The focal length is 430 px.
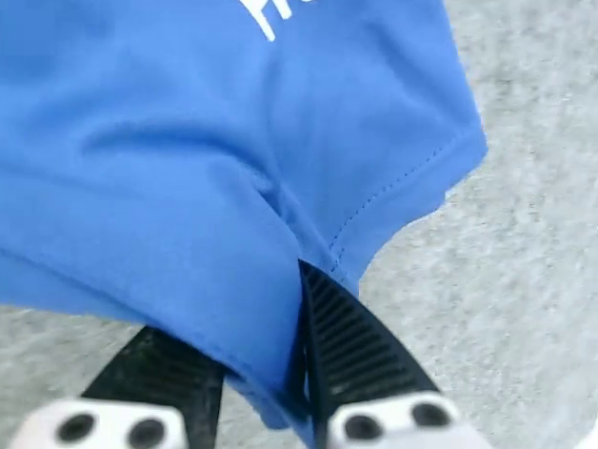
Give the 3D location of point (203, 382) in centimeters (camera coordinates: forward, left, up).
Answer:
(8.8, 1.9, -3.2)

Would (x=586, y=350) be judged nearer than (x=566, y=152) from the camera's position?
No

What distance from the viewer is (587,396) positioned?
0.38 m

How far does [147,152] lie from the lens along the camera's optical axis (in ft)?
0.41

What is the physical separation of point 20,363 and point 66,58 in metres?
0.10

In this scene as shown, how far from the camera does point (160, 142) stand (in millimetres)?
125

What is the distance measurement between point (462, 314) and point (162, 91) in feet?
0.68

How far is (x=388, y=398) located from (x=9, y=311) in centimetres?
12.3

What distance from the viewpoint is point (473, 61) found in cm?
18.4

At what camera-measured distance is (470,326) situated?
264 mm

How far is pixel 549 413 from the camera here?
1.169ft

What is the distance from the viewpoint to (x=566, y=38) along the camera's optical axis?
0.658 feet

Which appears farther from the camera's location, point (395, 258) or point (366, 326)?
point (395, 258)

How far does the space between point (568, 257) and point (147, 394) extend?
0.913ft

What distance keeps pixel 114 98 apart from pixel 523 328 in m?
0.28

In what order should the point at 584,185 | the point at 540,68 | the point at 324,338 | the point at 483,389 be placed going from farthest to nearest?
the point at 483,389 > the point at 584,185 > the point at 540,68 > the point at 324,338

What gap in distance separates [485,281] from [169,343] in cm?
20.6

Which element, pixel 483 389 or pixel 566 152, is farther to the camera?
pixel 483 389

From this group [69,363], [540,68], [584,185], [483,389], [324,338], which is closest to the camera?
[324,338]

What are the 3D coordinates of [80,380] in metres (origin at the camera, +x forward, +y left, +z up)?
(0.159, 0.080, -0.057)

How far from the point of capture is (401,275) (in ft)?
0.71

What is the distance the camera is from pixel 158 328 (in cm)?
10.1

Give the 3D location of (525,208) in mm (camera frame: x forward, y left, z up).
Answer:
(238, -123, 9)
